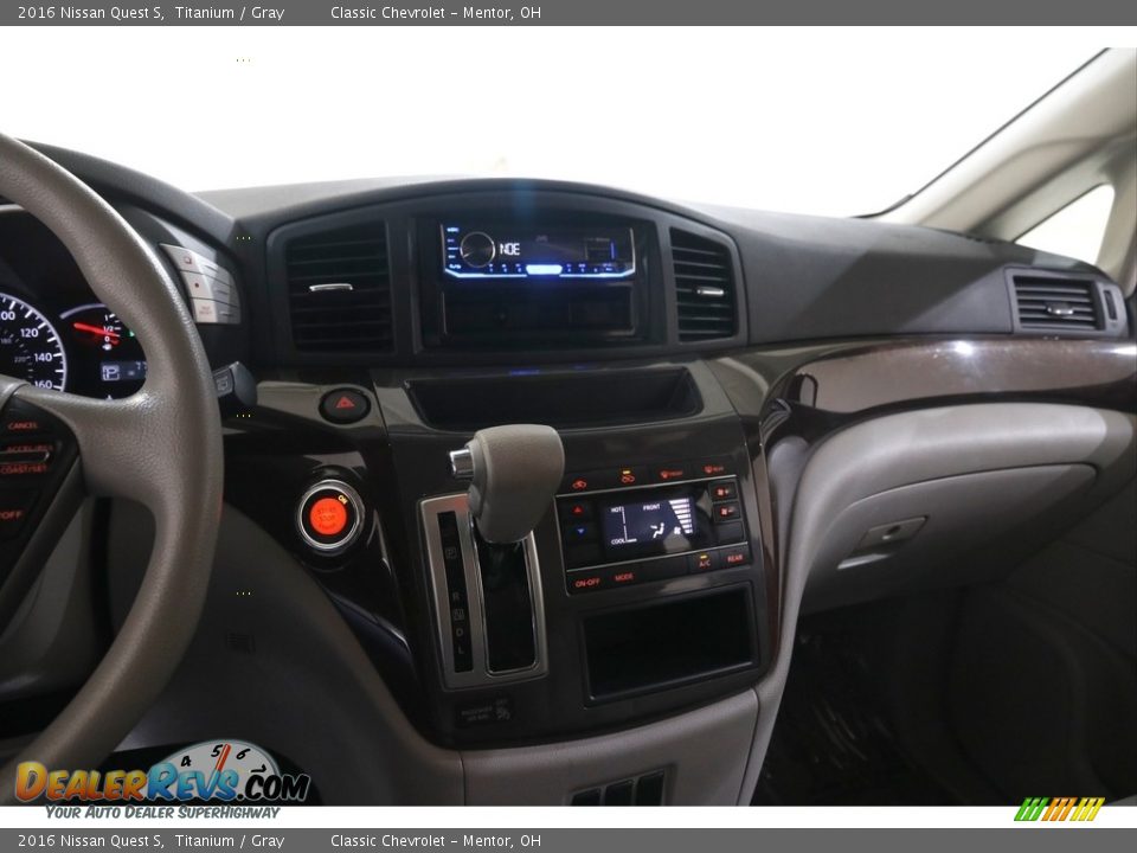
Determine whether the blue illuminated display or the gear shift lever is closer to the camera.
The gear shift lever.
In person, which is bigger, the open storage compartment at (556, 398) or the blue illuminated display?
The open storage compartment.
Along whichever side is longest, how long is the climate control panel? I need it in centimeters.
16.2 cm.
